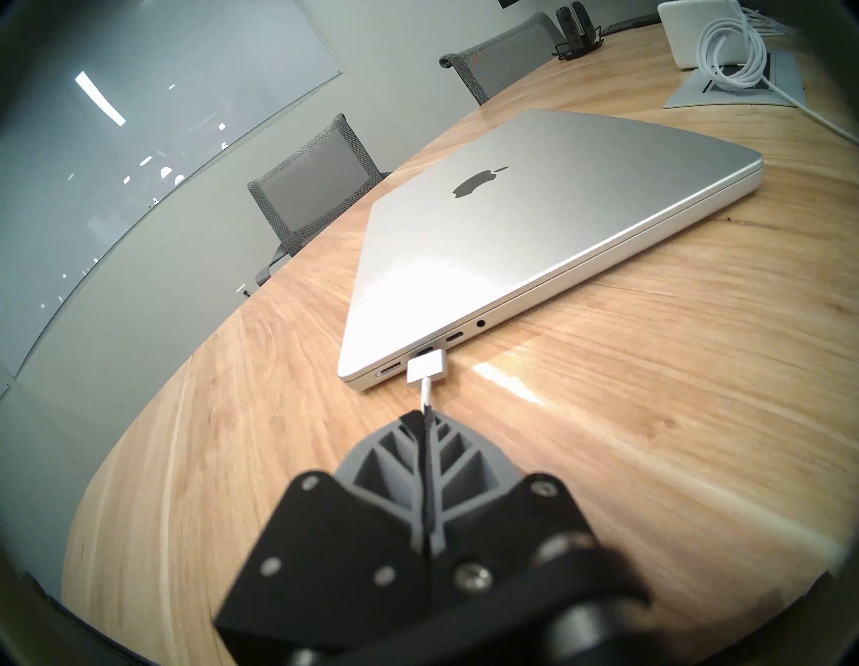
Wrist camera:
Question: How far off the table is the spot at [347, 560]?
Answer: Approx. 4.5 centimeters.

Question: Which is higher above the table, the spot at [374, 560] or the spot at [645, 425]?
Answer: The spot at [374, 560].

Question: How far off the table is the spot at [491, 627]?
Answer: Approx. 4.0 centimeters.

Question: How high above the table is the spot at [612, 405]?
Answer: Approx. 0.0 centimeters.

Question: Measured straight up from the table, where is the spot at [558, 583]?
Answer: Approx. 3.2 centimeters.

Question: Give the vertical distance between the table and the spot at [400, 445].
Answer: Approx. 2.2 centimeters.

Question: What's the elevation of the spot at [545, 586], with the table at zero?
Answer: Approx. 3.3 centimeters.

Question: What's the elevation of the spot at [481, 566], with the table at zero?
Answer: Approx. 3.4 centimeters.

